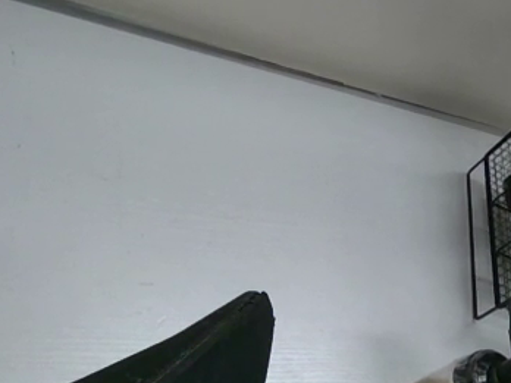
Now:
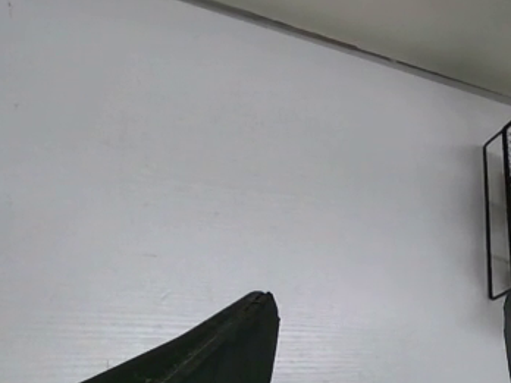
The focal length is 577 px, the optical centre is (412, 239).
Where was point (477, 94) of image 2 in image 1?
[459, 124]
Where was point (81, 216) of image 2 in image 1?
[80, 248]
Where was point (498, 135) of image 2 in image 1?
[480, 162]
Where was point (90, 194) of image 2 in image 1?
[88, 227]
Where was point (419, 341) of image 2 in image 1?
[407, 361]
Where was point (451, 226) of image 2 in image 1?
[436, 250]
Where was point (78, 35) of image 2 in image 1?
[76, 79]
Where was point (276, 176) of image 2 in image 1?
[266, 206]
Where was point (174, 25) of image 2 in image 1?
[166, 67]
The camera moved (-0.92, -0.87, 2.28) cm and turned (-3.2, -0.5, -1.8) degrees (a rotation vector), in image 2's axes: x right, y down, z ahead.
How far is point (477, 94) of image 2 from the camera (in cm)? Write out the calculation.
In image 1: (459, 124)
Lens distortion: small
With the camera's turn undone = (459, 124) rotated by (3.2, 0.5, 1.8) degrees = (469, 92)
Parallax in x = 469 - 477 = -8 px, too small to triangulate
Depth ~ 78.2 cm
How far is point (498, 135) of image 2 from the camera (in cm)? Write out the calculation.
In image 1: (480, 162)
Lens distortion: small
With the camera's turn undone = (480, 162) rotated by (3.2, 0.5, 1.8) degrees = (489, 131)
Parallax in x = 489 - 498 = -9 px, too small to triangulate
Depth ~ 76.2 cm
